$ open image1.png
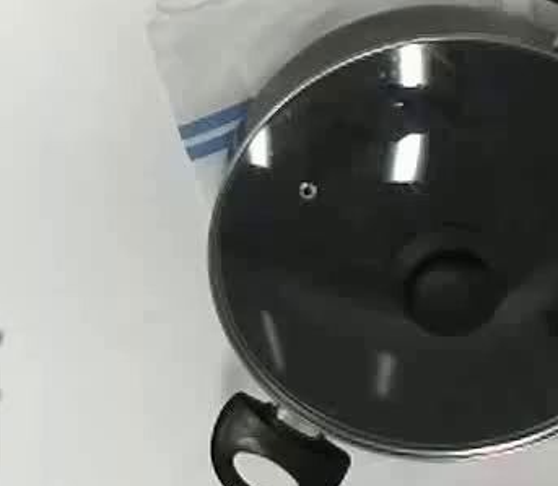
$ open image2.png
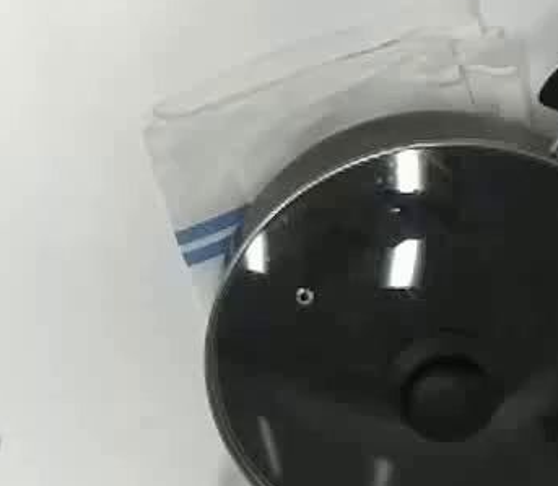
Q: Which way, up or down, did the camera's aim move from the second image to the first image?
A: Down.
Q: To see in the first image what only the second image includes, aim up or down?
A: Up.
